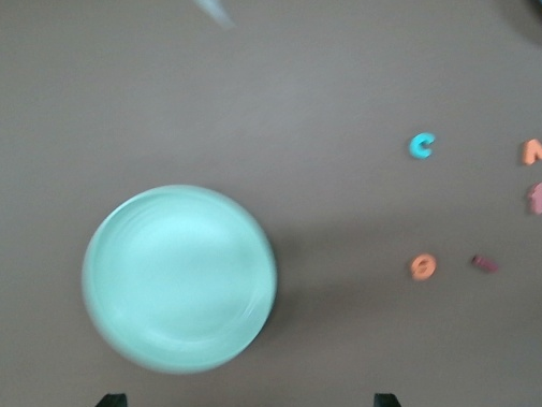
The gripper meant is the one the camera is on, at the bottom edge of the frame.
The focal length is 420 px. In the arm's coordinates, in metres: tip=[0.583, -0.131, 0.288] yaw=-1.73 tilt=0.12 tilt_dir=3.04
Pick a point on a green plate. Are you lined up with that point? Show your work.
Green plate: pixel (180, 273)
Going straight down, the gripper lands at: (265, 251)
Gap right in the picture: about -0.093 m
Gap up in the picture: about -0.025 m
Picture right, in the arm's axes = (cos(yaw), sin(yaw)) = (cos(-1.73), sin(-1.73)) = (-0.159, -0.987)
Picture up, in the arm's axes = (-sin(yaw), cos(yaw)) = (0.987, -0.159)
Move = gap right * picture right + gap up * picture up = -0.093 * (-0.159, -0.987) + (-0.025) * (0.987, -0.159) = (-0.010, 0.096) m
Goal = tip + move = (0.583, -0.131) + (-0.010, 0.096) = (0.573, -0.035) m
Length of the move = sqrt((-0.010)^2 + 0.096^2) = 0.097 m
Lined up (within 0.02 m)? 0.097 >= 0.02, so no
